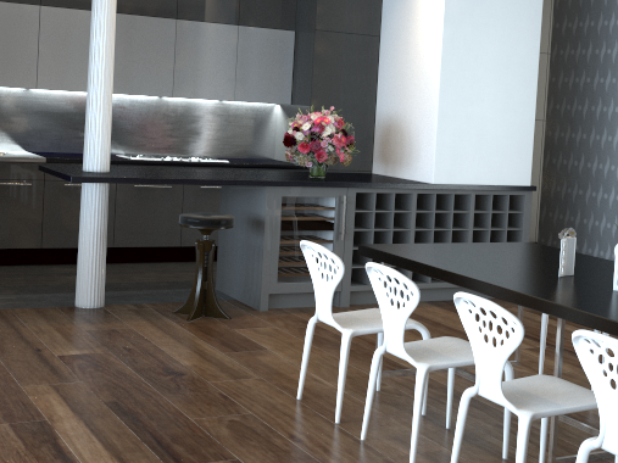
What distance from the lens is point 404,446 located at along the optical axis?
192 inches

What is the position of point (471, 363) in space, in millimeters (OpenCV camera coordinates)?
(694, 566, 4625)

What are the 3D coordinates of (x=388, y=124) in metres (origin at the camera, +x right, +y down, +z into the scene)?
(0.65, -0.88, 8.88)

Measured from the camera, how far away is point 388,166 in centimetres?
888

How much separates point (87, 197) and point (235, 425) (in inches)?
117

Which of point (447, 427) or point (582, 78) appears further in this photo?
point (582, 78)

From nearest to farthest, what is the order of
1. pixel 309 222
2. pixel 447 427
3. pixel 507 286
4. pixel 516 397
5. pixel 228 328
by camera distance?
pixel 516 397 < pixel 507 286 < pixel 447 427 < pixel 228 328 < pixel 309 222

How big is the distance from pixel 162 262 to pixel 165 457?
5320mm

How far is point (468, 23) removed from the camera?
820cm

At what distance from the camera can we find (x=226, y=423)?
5.13 m

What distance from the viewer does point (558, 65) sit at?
9.68 metres

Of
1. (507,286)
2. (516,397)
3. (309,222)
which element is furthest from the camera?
(309,222)

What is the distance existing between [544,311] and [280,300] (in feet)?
12.0

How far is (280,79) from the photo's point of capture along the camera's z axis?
10.5 m

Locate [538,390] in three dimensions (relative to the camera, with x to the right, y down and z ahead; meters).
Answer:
(0.89, 0.62, 4.17)

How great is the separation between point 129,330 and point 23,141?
11.7ft

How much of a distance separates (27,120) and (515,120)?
4.37m

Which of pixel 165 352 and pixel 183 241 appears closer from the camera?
pixel 165 352

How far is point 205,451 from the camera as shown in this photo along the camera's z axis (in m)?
4.72

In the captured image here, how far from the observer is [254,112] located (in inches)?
426

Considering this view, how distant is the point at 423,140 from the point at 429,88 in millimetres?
412

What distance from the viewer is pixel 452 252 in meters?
5.87

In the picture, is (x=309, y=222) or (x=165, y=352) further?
(x=309, y=222)
